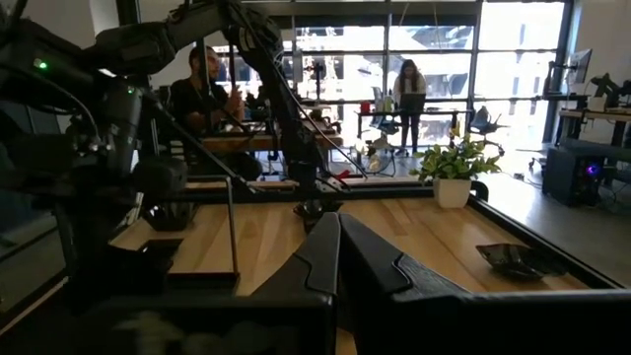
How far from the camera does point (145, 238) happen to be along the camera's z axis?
1.928 feet

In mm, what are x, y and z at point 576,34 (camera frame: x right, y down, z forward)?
(3294, -1788, 3993)

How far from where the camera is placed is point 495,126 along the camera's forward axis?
4397mm

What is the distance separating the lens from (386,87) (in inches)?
173.05

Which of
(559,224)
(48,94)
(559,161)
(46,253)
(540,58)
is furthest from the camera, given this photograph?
(540,58)

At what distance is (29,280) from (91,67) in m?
2.385

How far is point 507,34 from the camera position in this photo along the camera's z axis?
423.0 centimetres

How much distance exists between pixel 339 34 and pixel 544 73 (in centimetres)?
280.8

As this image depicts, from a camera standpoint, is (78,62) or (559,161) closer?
(78,62)

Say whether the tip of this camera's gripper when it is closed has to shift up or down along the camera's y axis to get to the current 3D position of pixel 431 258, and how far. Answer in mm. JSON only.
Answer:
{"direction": "down", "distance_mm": 111}

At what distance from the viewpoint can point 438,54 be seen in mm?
4321

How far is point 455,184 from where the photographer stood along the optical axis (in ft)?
2.246

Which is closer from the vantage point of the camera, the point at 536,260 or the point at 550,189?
the point at 536,260

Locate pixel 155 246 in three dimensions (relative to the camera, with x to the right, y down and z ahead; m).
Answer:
(-0.270, 0.119, 0.541)

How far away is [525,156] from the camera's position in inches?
155.85

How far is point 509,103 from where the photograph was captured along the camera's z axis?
170.51 inches

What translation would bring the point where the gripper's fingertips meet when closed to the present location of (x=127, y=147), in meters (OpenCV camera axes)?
(-0.219, -0.050, 0.246)

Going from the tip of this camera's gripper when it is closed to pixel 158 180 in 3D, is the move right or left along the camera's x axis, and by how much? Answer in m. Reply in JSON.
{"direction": "left", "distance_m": 0.174}

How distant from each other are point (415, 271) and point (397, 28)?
478.4 centimetres

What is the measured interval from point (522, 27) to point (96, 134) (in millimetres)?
5257

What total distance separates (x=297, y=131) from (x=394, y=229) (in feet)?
0.941

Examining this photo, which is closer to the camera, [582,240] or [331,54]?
[582,240]

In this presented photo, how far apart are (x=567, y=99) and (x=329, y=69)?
2827mm

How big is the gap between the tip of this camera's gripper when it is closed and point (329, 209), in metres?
0.579

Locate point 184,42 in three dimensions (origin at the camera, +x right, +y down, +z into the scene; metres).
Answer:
(-0.179, -0.184, 0.439)

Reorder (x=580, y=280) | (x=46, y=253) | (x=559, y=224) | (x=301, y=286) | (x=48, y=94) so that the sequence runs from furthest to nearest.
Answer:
(x=559, y=224) > (x=46, y=253) > (x=580, y=280) > (x=48, y=94) > (x=301, y=286)

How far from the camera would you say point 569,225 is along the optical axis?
2.656 metres
